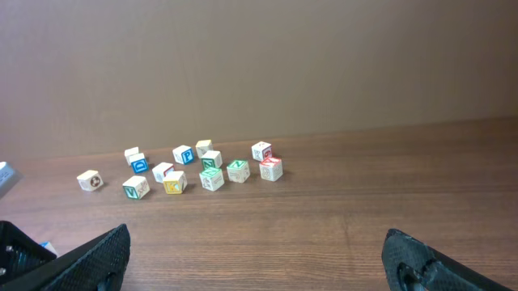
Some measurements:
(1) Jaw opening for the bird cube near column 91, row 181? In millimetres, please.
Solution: ~41 millimetres
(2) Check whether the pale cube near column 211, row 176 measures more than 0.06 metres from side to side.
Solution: nope
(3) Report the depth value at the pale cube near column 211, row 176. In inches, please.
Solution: ~18.0 inches
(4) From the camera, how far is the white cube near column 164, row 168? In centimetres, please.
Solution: ~50.4 centimetres
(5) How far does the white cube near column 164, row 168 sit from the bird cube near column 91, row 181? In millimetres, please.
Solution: ~158 millimetres
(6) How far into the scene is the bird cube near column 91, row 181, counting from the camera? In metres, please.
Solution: ~0.521 metres
